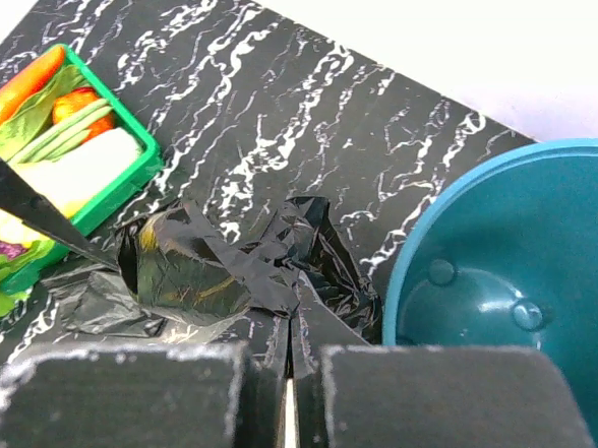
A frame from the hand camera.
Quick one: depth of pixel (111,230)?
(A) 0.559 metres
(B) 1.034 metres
(A)
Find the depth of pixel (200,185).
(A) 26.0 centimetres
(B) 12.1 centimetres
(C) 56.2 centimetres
(C)
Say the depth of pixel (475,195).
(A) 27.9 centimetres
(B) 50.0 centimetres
(A)
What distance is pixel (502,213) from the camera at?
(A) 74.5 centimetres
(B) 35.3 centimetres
(B)
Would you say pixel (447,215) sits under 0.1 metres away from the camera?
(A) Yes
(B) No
(B)
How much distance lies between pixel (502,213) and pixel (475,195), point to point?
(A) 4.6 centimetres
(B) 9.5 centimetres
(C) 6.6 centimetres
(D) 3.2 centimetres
(B)
